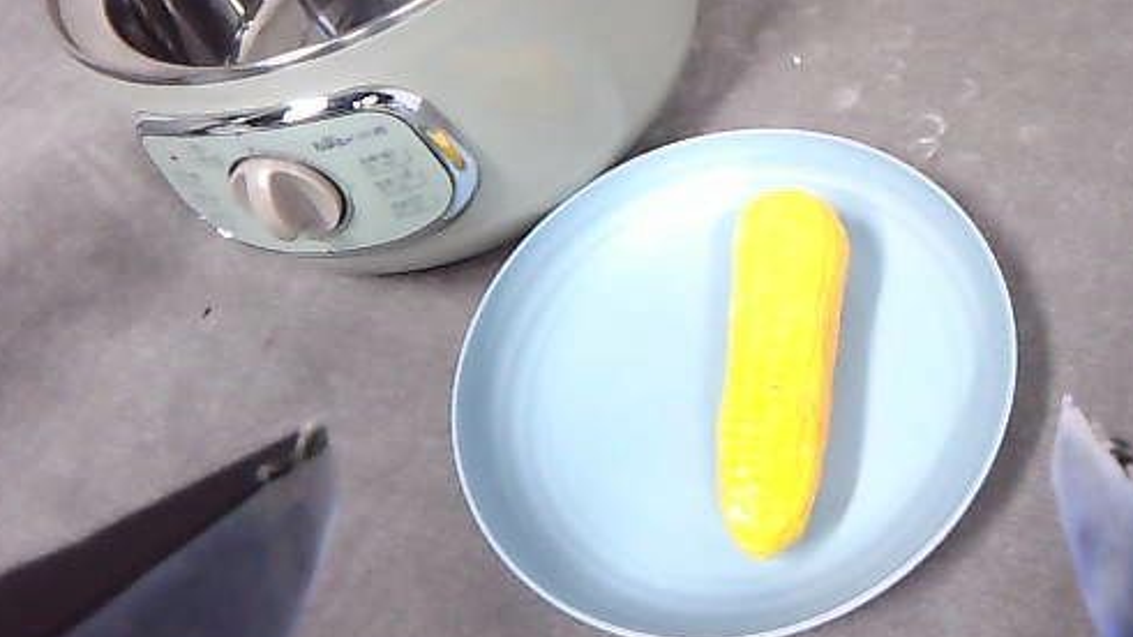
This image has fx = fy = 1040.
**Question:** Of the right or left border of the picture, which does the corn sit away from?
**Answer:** Left.

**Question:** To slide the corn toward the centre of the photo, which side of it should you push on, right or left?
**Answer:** Right.

